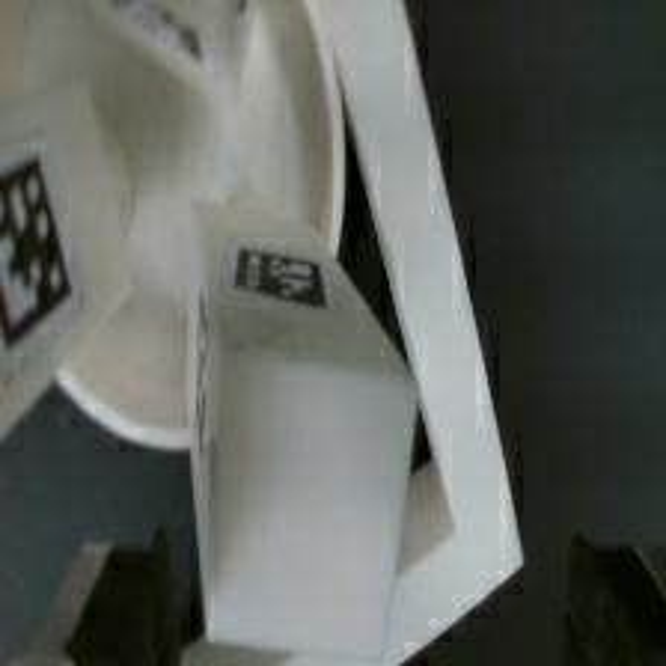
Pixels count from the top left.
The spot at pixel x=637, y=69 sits 17 centimeters from the camera.
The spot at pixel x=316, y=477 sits 9 centimeters from the camera.
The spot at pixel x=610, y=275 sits 18 centimeters from the camera.
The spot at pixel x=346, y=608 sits 9 centimeters from the camera.
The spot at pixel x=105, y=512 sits 19 centimeters from the camera.
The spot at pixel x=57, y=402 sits 18 centimeters from the camera.
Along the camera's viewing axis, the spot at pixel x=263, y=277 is 11 centimeters out.
